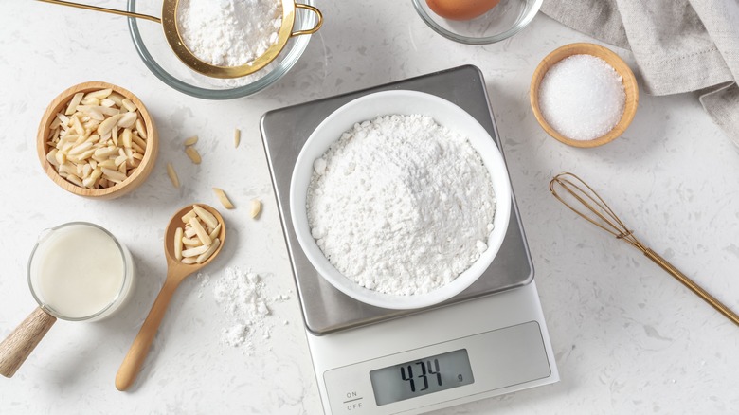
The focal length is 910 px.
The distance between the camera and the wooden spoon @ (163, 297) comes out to 691 mm.
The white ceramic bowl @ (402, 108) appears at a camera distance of 638 mm.
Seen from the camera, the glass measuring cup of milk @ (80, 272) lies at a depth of 679 mm.
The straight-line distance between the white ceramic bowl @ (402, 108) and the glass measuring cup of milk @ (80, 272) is 269 mm.
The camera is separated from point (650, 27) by 697 mm.
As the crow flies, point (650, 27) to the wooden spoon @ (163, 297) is 425 mm.
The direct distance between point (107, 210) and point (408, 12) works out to 285 mm.
